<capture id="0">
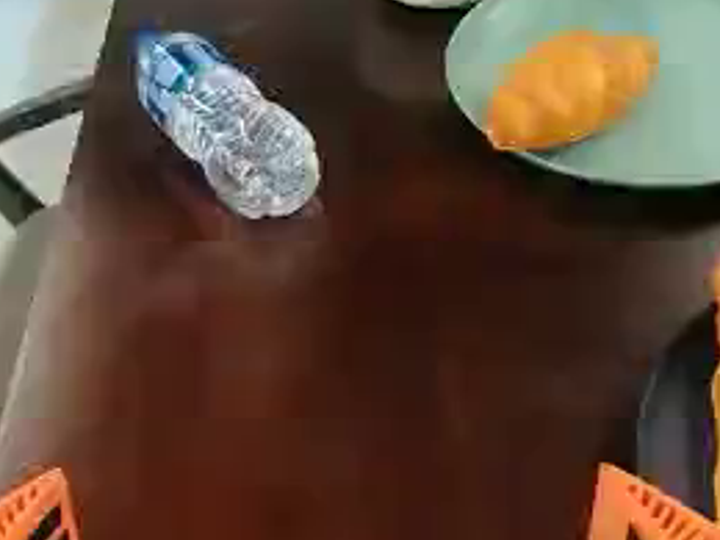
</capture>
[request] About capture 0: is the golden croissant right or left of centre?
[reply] right
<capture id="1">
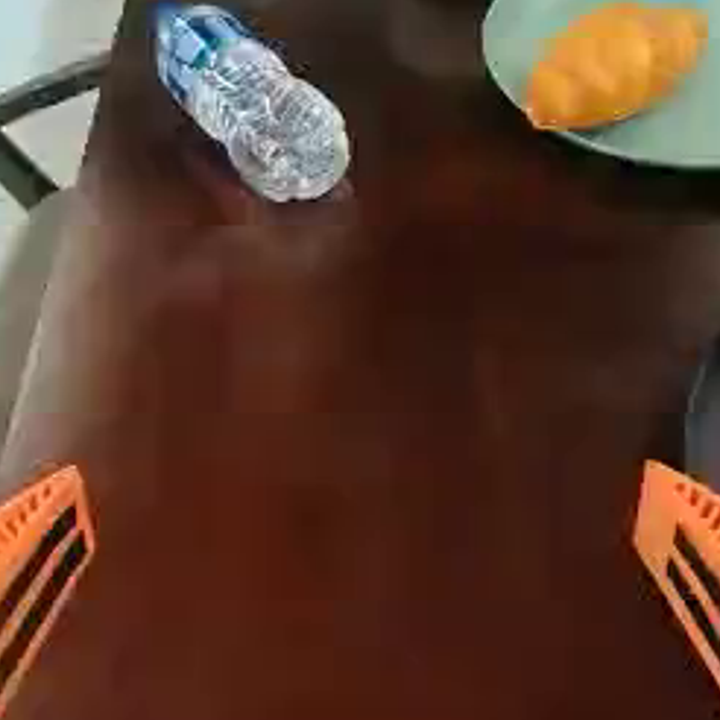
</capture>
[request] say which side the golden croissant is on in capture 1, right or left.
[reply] right
